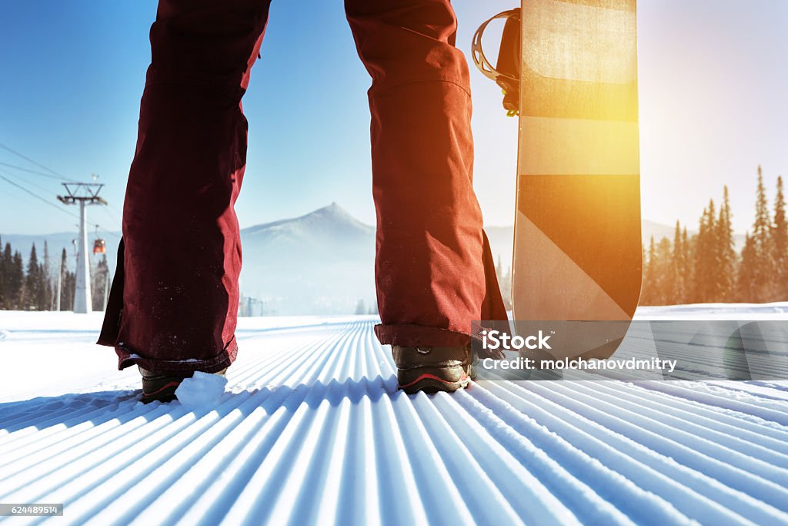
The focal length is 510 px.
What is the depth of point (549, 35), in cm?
125.8
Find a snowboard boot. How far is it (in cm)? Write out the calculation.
Pixel: (164, 384)
Edge pixels: (142, 389), (226, 370)
Apparent size = sqrt((226 - 142)**2 + (389 - 370)**2) = 86 px
Actual size ~ 14.7 cm
Distance = focal length * actual size / apparent size = 510 * 14.7 / 86 = 87.2 cm
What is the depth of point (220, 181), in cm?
91.6
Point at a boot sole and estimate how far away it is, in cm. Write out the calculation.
Pixel: (433, 384)
Edge pixels: (399, 386), (468, 382)
Apparent size = sqrt((468 - 399)**2 + (386 - 382)**2) = 69 px
Actual size ~ 11.8 cm
Distance = focal length * actual size / apparent size = 510 * 11.8 / 69 = 87.2 cm
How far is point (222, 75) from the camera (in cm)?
94.6
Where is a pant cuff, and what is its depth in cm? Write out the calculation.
Pixel: (178, 363)
Edge pixels: (118, 362), (235, 359)
Apparent size = sqrt((235 - 118)**2 + (362 - 359)**2) = 117 px
Actual size ~ 20.4 cm
Distance = focal length * actual size / apparent size = 510 * 20.4 / 117 = 88.9 cm
